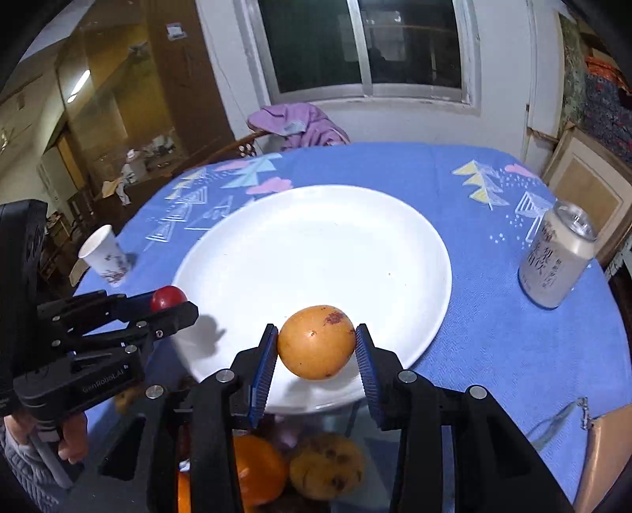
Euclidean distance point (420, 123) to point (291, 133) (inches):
26
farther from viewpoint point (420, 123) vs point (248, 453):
point (420, 123)
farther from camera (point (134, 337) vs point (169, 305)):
point (169, 305)
